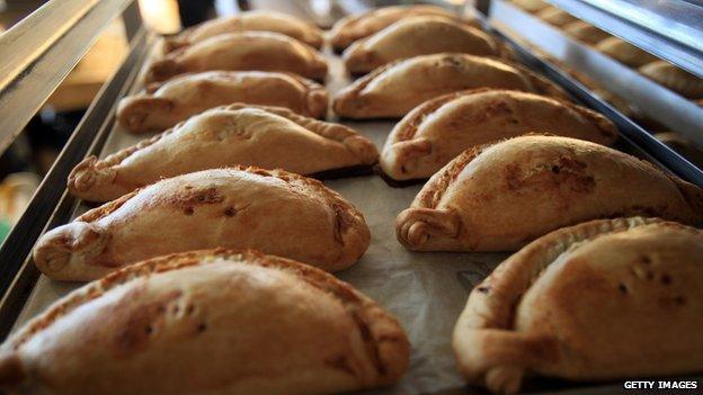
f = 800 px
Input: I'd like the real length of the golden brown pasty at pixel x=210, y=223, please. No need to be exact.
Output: about 7 in
